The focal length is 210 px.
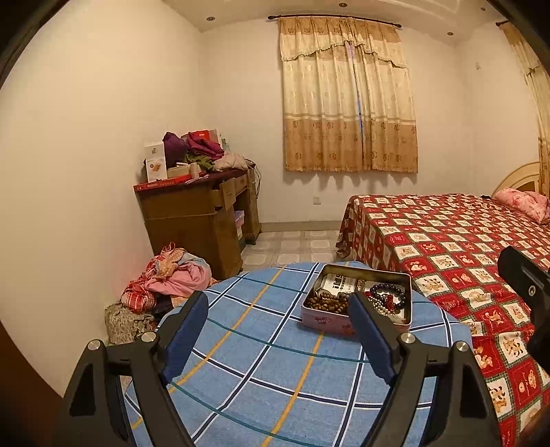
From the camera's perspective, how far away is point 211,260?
1344 millimetres

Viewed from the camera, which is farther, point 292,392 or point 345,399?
point 292,392

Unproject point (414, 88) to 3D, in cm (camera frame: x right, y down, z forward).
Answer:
(155.7, -168.2, 156.9)

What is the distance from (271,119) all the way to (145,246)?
171.9 centimetres

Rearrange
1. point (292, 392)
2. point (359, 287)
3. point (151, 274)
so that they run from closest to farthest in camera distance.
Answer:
point (292, 392) < point (359, 287) < point (151, 274)

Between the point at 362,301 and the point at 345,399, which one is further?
the point at 345,399

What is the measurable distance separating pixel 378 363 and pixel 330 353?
27.5 centimetres

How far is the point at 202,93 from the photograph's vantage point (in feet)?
6.256

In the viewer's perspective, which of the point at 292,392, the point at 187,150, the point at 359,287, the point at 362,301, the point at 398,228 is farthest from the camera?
the point at 187,150

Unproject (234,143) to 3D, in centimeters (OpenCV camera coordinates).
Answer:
(-47.2, -102.1, 213.2)

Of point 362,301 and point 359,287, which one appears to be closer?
point 362,301

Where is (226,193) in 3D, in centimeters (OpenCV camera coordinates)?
(-30.8, -26.4, 124.9)

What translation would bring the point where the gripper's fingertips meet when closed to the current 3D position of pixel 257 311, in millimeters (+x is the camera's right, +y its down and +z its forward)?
(-40, 116, 282)

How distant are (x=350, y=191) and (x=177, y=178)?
1.775 metres

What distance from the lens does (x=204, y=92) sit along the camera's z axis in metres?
1.898

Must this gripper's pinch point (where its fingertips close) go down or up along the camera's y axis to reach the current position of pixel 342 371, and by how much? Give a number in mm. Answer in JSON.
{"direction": "down", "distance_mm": 169}

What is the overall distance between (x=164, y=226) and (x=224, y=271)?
51.3cm

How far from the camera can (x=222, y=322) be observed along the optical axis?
0.383 metres

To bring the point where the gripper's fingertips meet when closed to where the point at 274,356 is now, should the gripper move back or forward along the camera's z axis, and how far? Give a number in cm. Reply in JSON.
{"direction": "forward", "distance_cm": 17.6}

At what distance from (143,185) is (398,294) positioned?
56.70 inches

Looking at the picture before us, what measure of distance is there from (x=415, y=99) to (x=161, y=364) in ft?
9.005

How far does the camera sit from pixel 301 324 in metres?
0.372

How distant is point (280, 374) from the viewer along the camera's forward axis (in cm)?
27.3

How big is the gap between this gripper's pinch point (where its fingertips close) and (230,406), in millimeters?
225

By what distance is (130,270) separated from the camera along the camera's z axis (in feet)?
3.685

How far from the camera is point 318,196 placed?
2.278 metres

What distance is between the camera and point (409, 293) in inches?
13.50
